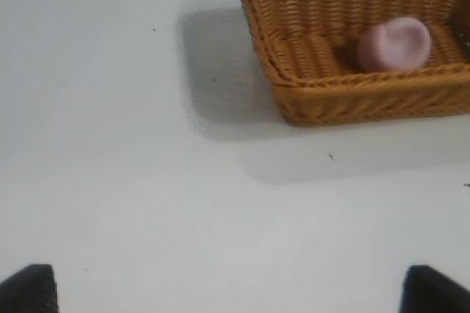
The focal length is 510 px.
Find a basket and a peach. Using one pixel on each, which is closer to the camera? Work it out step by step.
Basket: at (306, 81), depth ≈ 36.6 cm
Peach: at (393, 43), depth ≈ 44.7 cm
Comparison: 36.6 < 44.7
Answer: basket
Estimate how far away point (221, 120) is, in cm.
44.4
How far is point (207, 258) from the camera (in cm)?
36.6
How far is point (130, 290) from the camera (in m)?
0.350
